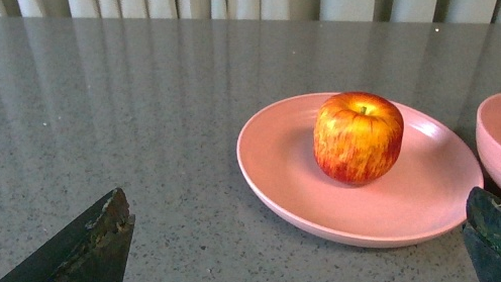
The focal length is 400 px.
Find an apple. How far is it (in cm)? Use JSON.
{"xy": [359, 128], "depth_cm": 29.0}
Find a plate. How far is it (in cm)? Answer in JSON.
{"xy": [412, 204], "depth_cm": 30.6}
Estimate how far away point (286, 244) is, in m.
0.277
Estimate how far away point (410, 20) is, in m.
0.728
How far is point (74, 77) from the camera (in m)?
0.510
